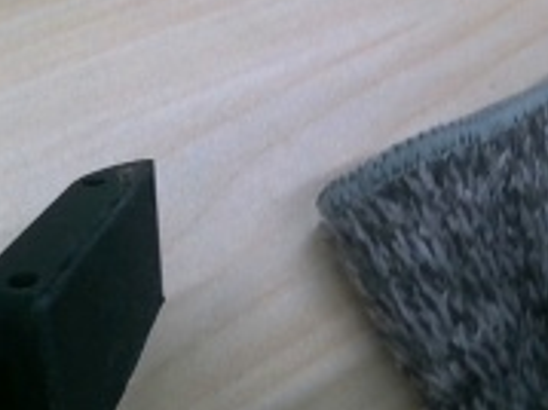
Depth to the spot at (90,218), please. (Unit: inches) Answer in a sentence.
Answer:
It's 3.2 inches away.
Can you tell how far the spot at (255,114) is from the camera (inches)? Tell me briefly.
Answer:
Looks like 5.5 inches.
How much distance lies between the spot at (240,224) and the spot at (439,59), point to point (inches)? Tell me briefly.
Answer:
Roughly 2.4 inches.
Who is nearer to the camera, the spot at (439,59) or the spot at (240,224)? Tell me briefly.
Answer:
The spot at (240,224), it seems.
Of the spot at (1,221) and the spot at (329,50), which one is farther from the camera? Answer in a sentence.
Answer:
The spot at (329,50) is more distant.
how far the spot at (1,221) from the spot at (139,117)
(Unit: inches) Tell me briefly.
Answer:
roughly 1.3 inches
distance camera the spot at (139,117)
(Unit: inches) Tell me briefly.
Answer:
Somewhere near 5.3 inches.
